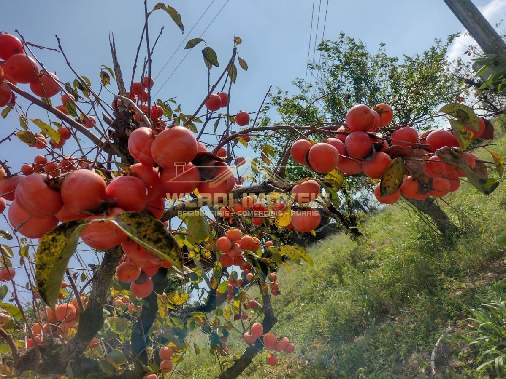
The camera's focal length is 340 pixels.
- Compute the depth of the yellow leaf near (393, 177) in camera coordinates.
- ~25.3 in
- I want to know how far the ripe red fruit near (30, 224) is from the camera.
- ~22.0 in
- How long is it, the ripe red fruit near (30, 224)?
- ~3.1 in
- What is the longest measurement of the yellow leaf near (393, 177)?
- ~3.2 in
- What does the tree trunk near (436, 216) measure across?
- ~5.6 in
